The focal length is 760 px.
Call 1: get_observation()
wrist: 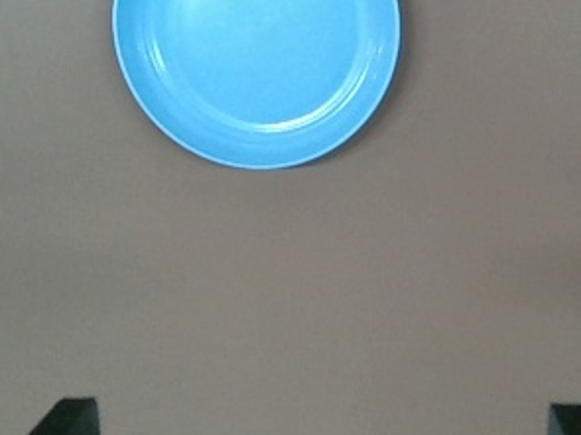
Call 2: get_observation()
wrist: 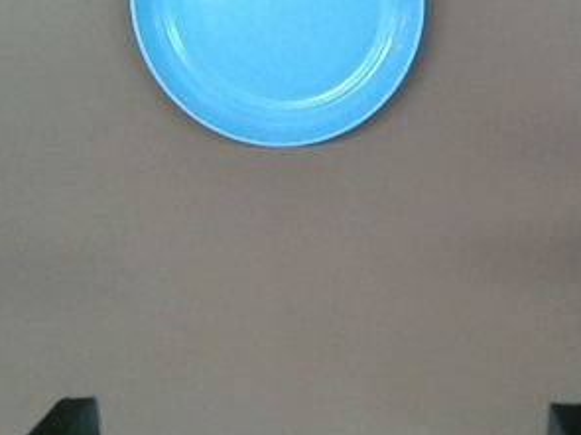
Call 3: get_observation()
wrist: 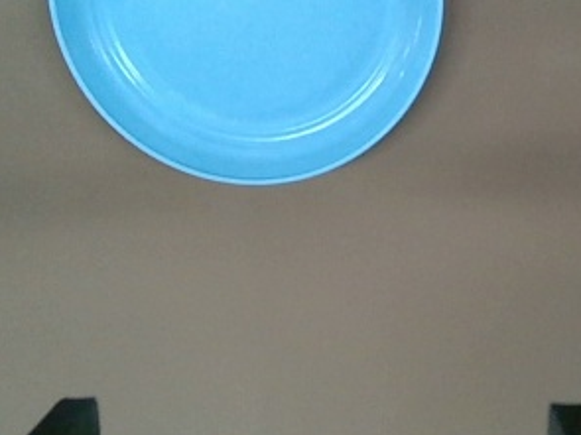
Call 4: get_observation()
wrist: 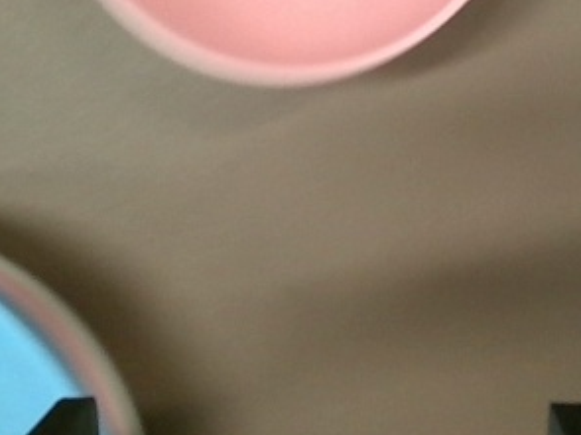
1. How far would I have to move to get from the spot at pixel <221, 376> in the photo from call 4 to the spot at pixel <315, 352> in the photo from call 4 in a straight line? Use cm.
~3.7 centimetres
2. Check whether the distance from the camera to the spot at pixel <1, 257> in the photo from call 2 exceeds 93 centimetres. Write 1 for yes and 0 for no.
0
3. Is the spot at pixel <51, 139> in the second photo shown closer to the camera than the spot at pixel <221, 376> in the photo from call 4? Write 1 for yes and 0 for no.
0
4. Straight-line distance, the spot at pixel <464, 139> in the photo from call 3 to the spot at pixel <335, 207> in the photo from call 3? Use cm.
~8.5 centimetres
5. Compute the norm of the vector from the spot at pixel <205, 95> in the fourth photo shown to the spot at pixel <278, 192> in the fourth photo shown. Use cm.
~4.3 centimetres
